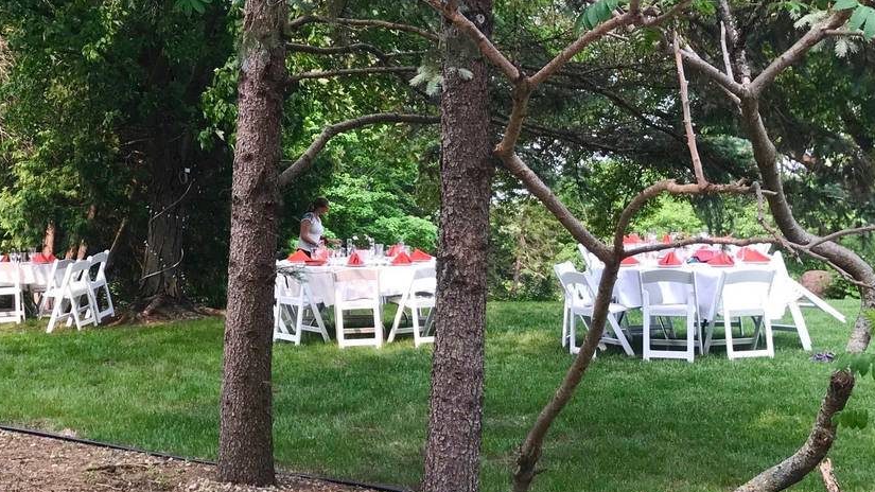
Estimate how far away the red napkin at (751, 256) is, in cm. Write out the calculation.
Opposite edges: (736, 257), (768, 257)
Physical size: about 30.8 cm
Size in pixels = 768 - 736 = 32 px
Focal length: about 960 px
Distance from the camera = focal length * physical size / size in pixels = 960 * 30.8 / 32 = 924.0 cm
